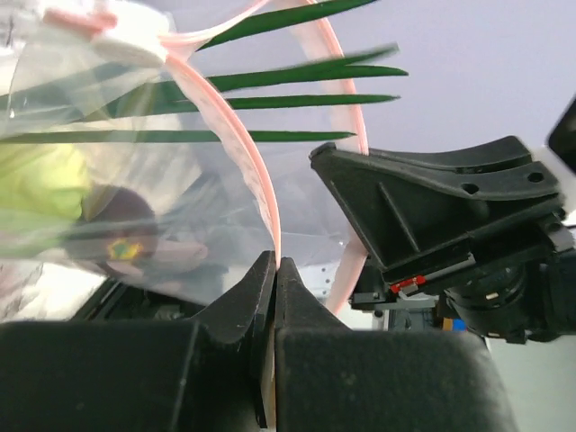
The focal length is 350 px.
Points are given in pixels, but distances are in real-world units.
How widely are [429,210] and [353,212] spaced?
41mm

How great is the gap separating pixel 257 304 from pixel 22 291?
435mm

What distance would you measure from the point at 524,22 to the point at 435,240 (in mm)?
507

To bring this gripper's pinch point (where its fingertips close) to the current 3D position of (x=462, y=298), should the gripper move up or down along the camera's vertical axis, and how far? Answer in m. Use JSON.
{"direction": "down", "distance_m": 0.034}

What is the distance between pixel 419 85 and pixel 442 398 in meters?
0.65

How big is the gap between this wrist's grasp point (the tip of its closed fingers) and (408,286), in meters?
0.09

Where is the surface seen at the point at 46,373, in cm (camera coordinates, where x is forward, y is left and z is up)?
(3.1, 2.2, -1.4)

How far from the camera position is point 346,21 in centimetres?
55.7

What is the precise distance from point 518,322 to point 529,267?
0.133 feet

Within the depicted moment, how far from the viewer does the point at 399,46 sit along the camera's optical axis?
0.56m

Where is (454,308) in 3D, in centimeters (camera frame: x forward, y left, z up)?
(27.3, -12.7, -6.8)

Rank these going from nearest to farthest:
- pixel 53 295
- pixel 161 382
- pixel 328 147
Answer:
pixel 161 382, pixel 328 147, pixel 53 295

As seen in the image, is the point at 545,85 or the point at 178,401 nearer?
the point at 178,401

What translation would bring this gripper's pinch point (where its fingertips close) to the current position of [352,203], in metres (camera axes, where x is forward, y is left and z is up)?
(0.042, -0.040, 0.028)

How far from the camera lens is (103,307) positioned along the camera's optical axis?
497 mm

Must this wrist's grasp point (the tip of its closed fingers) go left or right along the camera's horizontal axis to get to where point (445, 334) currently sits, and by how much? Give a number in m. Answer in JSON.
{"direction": "right", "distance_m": 0.021}

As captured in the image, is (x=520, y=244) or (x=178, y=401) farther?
(x=520, y=244)

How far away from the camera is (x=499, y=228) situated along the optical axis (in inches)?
7.18

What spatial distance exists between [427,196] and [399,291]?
5.7 centimetres

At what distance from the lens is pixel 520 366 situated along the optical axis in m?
2.39

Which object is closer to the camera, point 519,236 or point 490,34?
point 519,236

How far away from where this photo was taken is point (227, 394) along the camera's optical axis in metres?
0.06

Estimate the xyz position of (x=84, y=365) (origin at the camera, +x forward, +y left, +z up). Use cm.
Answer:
(3.1, 1.9, -1.3)

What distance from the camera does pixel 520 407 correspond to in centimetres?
222.5

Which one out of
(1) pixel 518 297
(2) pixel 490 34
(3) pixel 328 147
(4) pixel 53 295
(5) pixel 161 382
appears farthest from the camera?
(2) pixel 490 34

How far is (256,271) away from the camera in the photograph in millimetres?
119

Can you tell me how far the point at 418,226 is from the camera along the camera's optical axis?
195 millimetres
